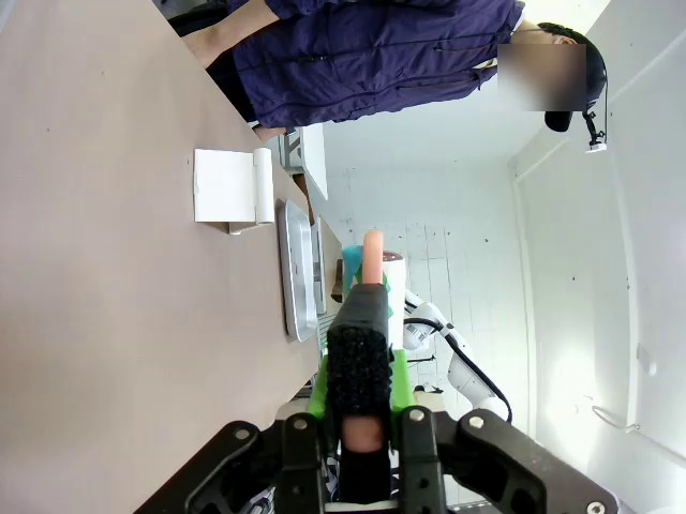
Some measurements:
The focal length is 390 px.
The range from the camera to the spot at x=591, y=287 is 2.340 metres.
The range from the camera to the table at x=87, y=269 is 0.268 metres.
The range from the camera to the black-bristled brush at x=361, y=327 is 0.114 metres.
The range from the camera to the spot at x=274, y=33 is 0.641 metres.
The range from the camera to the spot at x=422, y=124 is 3.252 metres.
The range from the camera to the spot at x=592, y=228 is 2.283 metres.
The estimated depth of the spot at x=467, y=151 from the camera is 3.571 metres.
